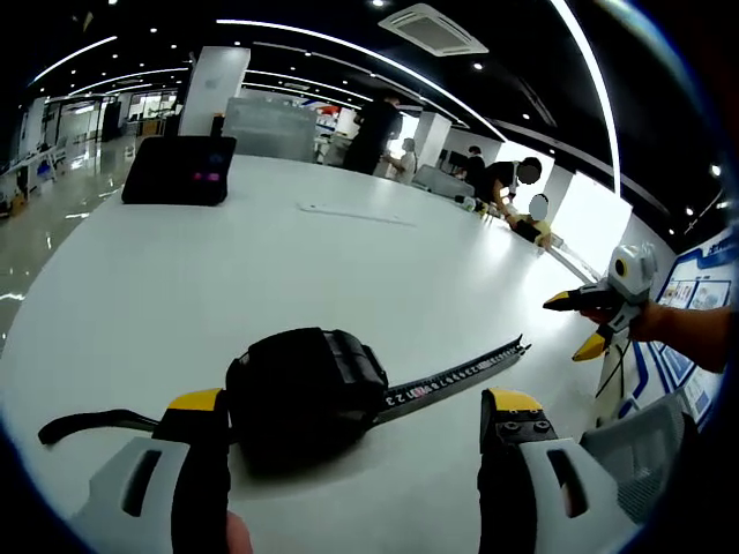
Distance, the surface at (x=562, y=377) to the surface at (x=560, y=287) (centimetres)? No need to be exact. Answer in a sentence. The surface at (x=562, y=377) and the surface at (x=560, y=287) sit about 67 centimetres from each other.
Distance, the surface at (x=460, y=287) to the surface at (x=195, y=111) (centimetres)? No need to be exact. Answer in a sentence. The surface at (x=460, y=287) and the surface at (x=195, y=111) sit about 474 centimetres from each other.
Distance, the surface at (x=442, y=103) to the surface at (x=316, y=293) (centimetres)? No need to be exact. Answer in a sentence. The surface at (x=442, y=103) and the surface at (x=316, y=293) sit about 616 centimetres from each other.
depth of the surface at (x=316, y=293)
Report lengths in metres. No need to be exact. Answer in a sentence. In this image, the depth of the surface at (x=316, y=293) is roughly 0.27 metres.
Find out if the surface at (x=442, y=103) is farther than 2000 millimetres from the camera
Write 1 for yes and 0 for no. 1
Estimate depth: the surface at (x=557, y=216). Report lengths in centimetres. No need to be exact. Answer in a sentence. The depth of the surface at (x=557, y=216) is 374 centimetres.
